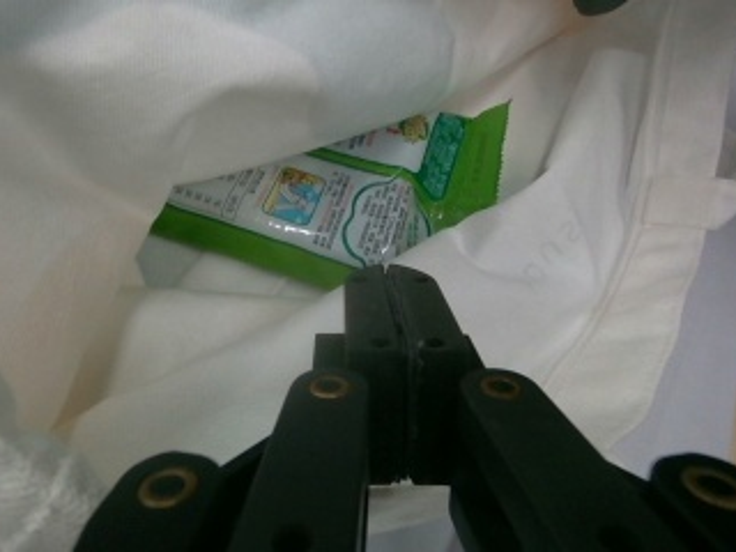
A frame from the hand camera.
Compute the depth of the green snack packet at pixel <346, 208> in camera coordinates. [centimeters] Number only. 20.3
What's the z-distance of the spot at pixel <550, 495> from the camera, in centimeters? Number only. 5.3
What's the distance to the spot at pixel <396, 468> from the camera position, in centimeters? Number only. 8.2
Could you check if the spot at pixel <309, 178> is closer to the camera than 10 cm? no
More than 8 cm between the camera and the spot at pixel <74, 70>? yes
